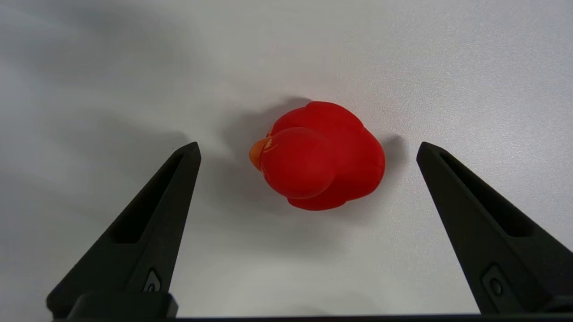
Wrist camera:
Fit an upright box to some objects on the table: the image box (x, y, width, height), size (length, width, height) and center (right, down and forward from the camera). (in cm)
red rubber duck: [249, 102, 136, 109], [4.6, 4.1, 4.0], [1.5, -0.1, 12.0] cm

